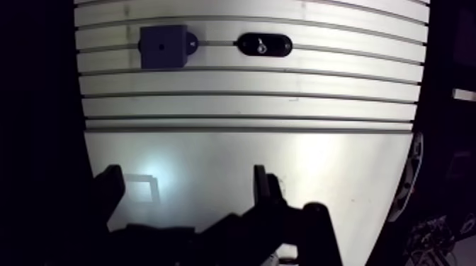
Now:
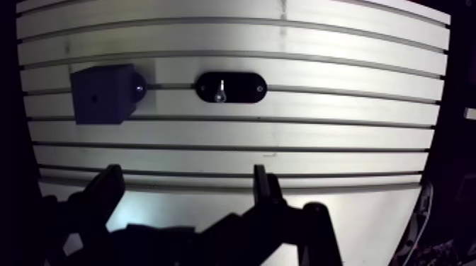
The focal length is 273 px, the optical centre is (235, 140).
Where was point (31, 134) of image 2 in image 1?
[81, 88]
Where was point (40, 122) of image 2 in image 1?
[92, 77]
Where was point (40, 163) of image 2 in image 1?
[87, 115]
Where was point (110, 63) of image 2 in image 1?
[167, 24]
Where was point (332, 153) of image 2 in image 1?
[341, 100]
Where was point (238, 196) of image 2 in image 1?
[269, 134]
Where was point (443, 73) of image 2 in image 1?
[425, 41]
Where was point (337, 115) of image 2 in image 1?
[344, 69]
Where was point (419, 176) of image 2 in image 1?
[411, 125]
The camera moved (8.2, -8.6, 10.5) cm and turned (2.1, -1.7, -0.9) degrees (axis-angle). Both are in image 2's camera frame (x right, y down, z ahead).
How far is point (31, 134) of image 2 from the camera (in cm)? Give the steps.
Match in image 1: (81, 88)
Lens distortion: too large to triangulate
Estimated depth ≈ 42.0 cm
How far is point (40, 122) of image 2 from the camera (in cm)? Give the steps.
Match in image 1: (92, 77)
Lens distortion: too large to triangulate
Estimated depth ≈ 41.4 cm
